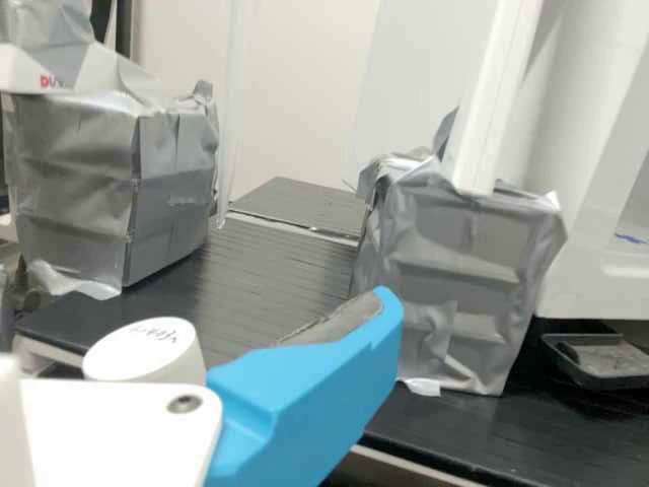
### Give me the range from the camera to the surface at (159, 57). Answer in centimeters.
Roughly 107.0 cm.

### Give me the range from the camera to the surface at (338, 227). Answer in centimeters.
Roughly 52.2 cm.

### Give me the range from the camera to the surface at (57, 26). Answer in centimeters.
Roughly 26.0 cm.

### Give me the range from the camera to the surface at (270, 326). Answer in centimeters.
Roughly 28.4 cm.

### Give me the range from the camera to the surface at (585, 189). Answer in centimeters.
Roughly 24.2 cm.

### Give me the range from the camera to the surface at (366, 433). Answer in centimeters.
Roughly 20.9 cm.

